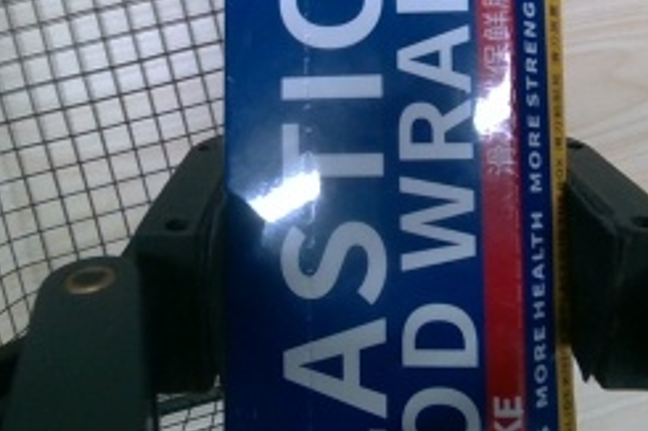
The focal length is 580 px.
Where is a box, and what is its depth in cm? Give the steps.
Position in the image: (398, 355)
Edge pixels: (228, 137), (562, 137)
Apparent size = 562 - 228 = 334 px
Actual size ≈ 4.4 cm
Distance from the camera = focal length × actual size / apparent size = 580 × 4.4 / 334 = 7.6 cm
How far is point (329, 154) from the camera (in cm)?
7.5
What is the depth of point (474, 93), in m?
0.074
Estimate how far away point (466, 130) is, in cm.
7.4
